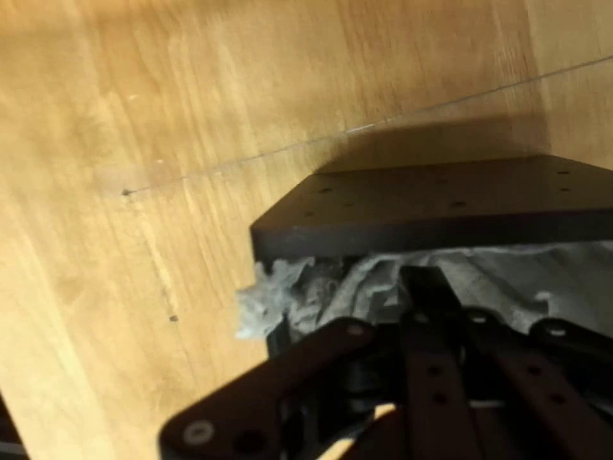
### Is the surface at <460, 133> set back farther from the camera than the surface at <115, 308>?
No

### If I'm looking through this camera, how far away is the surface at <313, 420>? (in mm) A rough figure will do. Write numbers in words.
One hundred thirteen millimetres

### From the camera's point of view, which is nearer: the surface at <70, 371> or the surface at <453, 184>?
The surface at <453, 184>

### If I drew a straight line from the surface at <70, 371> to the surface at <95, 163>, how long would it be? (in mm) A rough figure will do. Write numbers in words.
One hundred fifty-three millimetres

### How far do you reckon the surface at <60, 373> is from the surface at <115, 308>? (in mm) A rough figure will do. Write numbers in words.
Seventy millimetres

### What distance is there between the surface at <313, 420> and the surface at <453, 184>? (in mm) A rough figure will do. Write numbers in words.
One hundred seventeen millimetres

